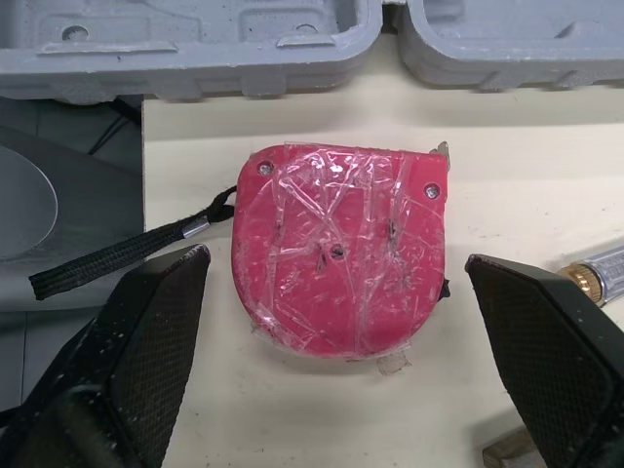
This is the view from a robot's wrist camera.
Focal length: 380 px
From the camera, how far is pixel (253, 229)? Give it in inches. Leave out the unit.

3.7

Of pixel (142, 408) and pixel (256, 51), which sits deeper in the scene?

pixel (256, 51)

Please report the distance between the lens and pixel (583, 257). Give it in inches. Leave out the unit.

4.7

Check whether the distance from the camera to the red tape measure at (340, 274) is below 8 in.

yes

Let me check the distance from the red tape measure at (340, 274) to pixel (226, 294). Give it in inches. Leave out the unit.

1.4

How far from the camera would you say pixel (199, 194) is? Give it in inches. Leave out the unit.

4.4

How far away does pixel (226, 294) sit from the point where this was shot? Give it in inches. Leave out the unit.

4.2

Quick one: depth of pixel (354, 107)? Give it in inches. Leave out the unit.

4.7

